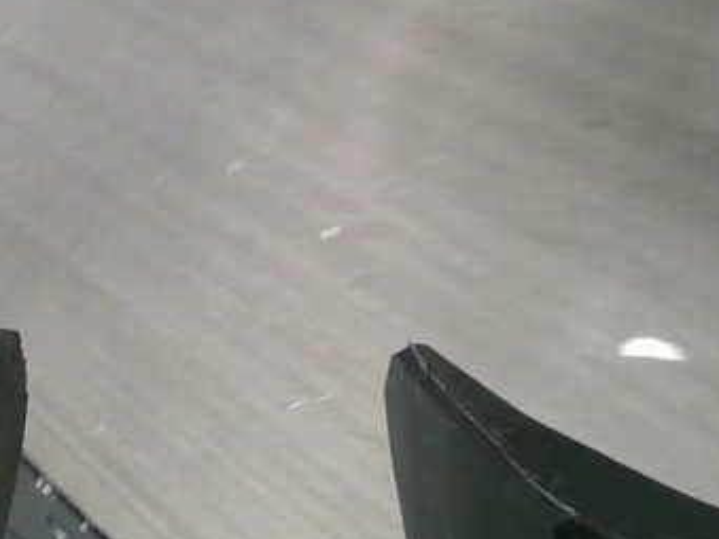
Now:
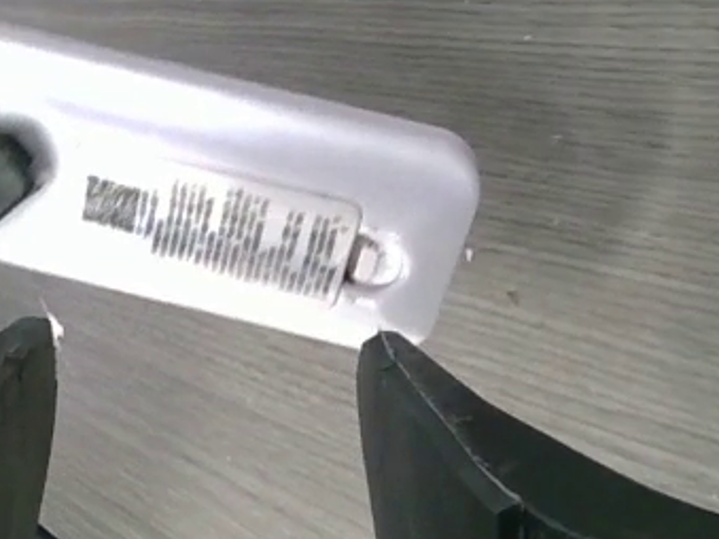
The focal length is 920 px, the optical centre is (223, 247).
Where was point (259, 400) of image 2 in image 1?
[118, 290]
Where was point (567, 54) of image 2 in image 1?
[454, 90]
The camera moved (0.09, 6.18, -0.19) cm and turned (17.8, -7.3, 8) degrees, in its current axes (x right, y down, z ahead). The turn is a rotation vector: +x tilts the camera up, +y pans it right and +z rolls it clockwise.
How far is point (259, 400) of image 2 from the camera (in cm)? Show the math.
Match in image 1: (118, 290)
Lens distortion: small
Corrected for the turn = (118, 290) rotated by (-17.8, 7.3, -8) degrees = (262, 596)
Shift in y = 596 - 400 = 196 px
Pixels from centre = 596 - 247 = 349 px
Depth = (focal length · move down - pixels from centre · move ahead) / shift = (920 · 6.18 - 349 · (-0.19)) / 196 = (5685.6 - (-66.31)) / 196 = 5751.91 / 196 = 29.3 cm
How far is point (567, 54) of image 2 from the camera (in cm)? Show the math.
Match in image 1: (454, 90)
Lens distortion: small
Corrected for the turn = (454, 90) rotated by (-17.8, 7.3, -8) degrees = (576, 337)
Shift in y = 337 - 54 = 283 px
Pixels from centre = 337 - 247 = 90 px
Depth = (focal length · move down - pixels from centre · move ahead) / shift = (920 · 6.18 - 90 · (-0.19)) / 283 = (5685.6 - (-17.1)) / 283 = 5702.7 / 283 = 20.2 cm
